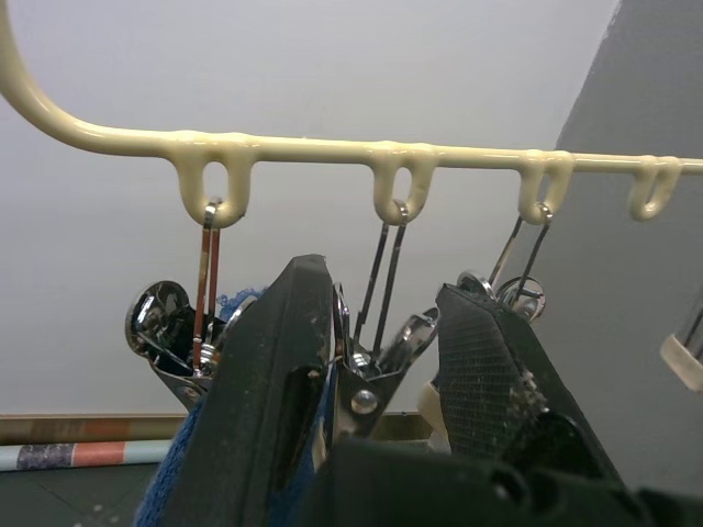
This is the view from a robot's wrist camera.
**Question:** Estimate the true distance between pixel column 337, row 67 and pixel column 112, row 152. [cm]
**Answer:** 47.0 centimetres

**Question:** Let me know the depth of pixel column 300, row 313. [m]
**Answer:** 0.075 metres

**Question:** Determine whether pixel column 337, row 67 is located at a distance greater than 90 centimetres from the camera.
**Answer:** no

